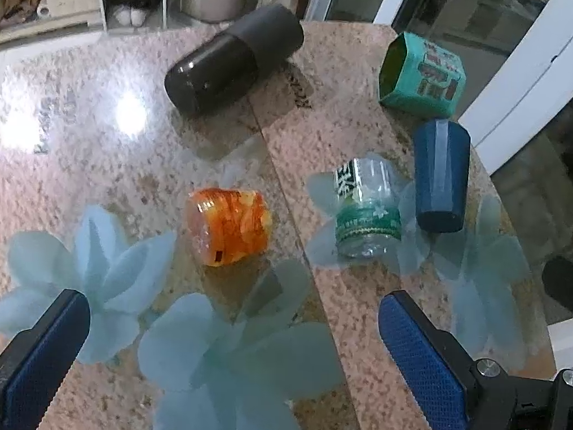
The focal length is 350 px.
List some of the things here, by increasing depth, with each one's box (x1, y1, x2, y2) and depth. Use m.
orange snack bag: [185, 188, 272, 266], 0.265 m
clear green plastic container: [335, 158, 402, 259], 0.284 m
dark blue cup: [413, 119, 470, 233], 0.338 m
black cylindrical bottle: [165, 4, 303, 115], 0.350 m
green box: [379, 32, 466, 118], 0.368 m

